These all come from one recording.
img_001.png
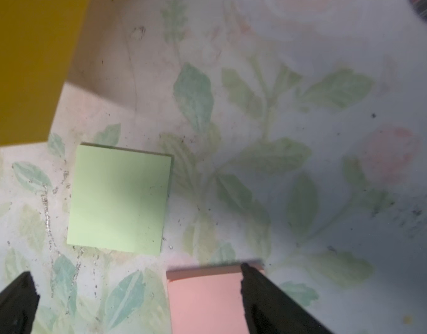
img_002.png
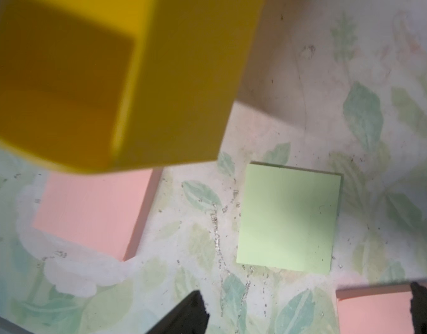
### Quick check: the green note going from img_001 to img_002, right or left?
Right.

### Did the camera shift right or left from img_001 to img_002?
Left.

